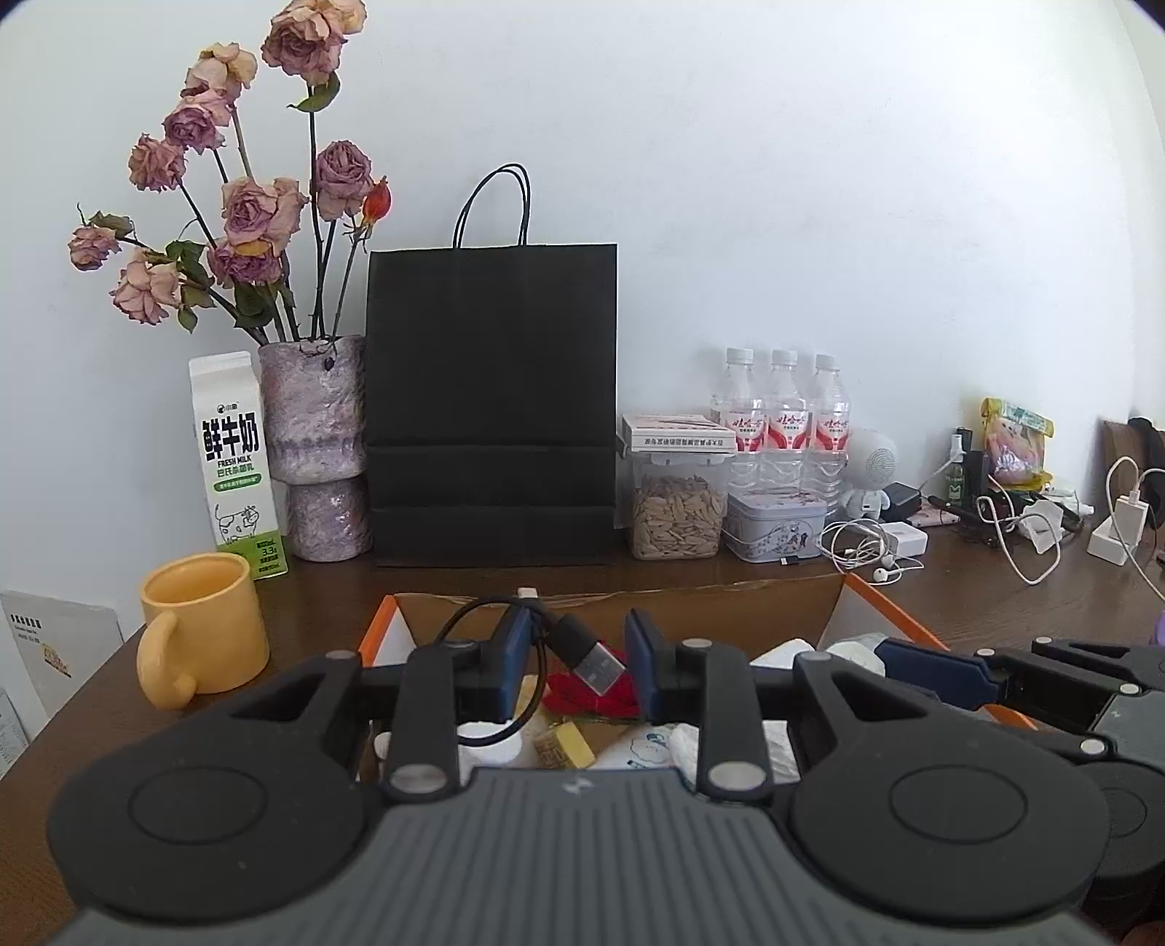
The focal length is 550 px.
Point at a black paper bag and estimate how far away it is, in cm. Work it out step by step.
Position in the image: (492, 408)
Opposite edges: (366, 363), (614, 366)
Span in the image = √((614 - 366)² + (366 - 363)²) = 248 px
True span ≈ 24.8 cm
Depth = focal length × true span / span in the image = 550 × 24.8 / 248 = 55.0 cm
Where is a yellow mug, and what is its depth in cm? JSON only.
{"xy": [201, 626], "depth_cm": 29.7}
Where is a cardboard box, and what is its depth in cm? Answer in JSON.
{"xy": [856, 608], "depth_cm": 34.7}
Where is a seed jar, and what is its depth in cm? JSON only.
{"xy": [678, 510], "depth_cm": 56.2}
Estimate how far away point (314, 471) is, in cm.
51.3
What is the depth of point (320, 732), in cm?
6.6
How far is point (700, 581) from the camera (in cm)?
52.6
